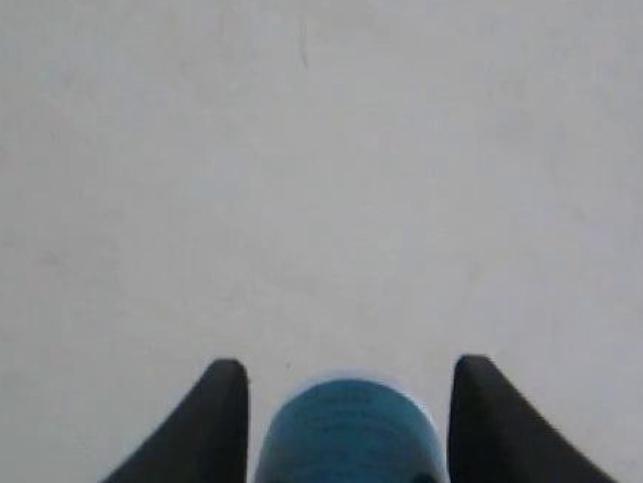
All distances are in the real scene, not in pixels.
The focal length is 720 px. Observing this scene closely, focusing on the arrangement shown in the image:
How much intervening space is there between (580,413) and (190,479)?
27.6 centimetres

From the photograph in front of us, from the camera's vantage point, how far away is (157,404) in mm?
315

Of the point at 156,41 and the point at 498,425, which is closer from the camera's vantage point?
the point at 498,425

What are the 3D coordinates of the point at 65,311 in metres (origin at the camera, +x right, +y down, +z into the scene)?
(-0.107, 0.029, 0.310)

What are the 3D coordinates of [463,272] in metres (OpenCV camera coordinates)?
(0.062, 0.013, 0.314)

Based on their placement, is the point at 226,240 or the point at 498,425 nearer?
the point at 498,425

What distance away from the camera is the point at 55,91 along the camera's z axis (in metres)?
0.30

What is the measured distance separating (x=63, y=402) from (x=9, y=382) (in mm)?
24

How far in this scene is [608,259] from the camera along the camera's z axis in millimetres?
316

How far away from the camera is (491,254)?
1.030 ft

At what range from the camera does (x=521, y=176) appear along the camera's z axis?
310 mm

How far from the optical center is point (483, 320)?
31.7 cm

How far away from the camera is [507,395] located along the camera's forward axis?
10.3cm

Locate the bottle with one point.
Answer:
[348, 447]

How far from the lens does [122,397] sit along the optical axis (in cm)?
31.4

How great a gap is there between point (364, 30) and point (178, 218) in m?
0.11

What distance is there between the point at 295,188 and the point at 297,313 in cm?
5.4
